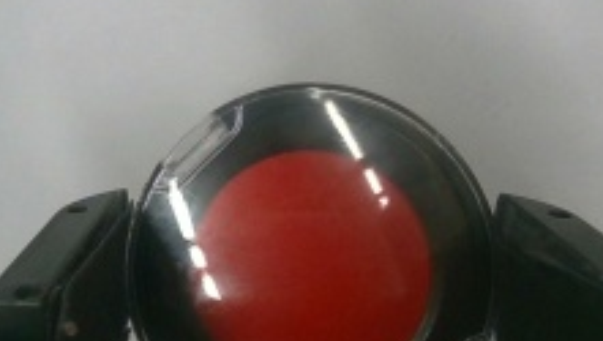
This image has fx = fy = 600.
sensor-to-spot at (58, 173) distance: 135 mm
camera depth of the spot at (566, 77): 149 mm
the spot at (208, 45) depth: 143 mm
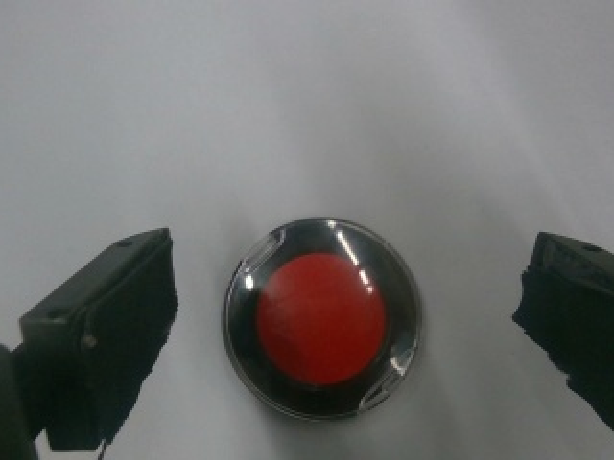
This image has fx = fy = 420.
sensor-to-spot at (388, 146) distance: 152 mm
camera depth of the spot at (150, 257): 82 mm
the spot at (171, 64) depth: 156 mm
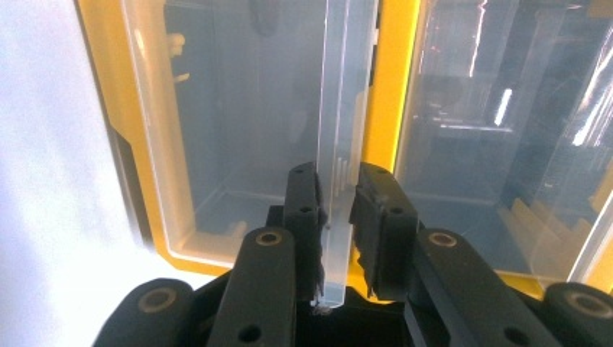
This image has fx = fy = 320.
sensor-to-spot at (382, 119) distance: 111 mm
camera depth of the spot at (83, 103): 101 mm
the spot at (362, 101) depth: 89 mm
